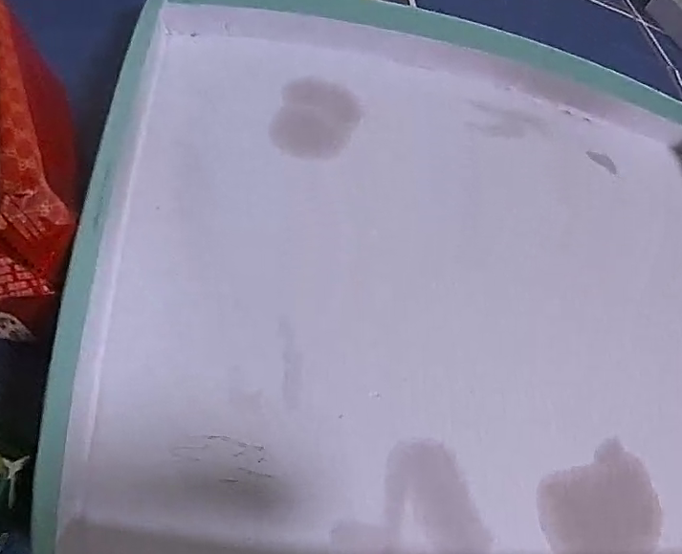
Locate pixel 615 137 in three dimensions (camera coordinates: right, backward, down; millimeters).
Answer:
(147, -285, -80)

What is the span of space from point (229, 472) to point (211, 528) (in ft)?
0.056

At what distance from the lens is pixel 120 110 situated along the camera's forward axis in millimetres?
183

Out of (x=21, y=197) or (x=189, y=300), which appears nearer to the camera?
(x=21, y=197)

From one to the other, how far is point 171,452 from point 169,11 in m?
0.188

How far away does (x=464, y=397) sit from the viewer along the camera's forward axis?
7.41 inches

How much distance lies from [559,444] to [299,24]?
0.200 metres

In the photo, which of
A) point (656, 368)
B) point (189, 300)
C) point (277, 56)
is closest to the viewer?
point (189, 300)

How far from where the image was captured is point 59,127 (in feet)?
0.584

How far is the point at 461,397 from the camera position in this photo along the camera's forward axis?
0.617ft

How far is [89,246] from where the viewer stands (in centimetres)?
15.8

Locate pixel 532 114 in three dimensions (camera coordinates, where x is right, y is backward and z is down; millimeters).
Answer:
(95, -272, -82)

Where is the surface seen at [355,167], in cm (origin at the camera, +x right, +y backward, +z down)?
(0.6, -22.5, -4.2)

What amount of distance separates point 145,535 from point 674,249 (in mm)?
260

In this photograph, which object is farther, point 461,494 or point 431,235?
point 431,235

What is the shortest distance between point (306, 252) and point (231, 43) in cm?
11.5

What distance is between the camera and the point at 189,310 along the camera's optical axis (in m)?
0.181

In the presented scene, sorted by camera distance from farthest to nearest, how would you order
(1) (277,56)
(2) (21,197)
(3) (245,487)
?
1. (1) (277,56)
2. (3) (245,487)
3. (2) (21,197)

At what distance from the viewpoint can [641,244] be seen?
24.9cm

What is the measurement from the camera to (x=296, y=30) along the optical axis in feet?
0.824

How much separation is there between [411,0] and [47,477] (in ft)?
0.960

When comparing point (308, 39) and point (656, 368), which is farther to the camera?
point (308, 39)

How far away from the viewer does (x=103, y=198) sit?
0.172 meters
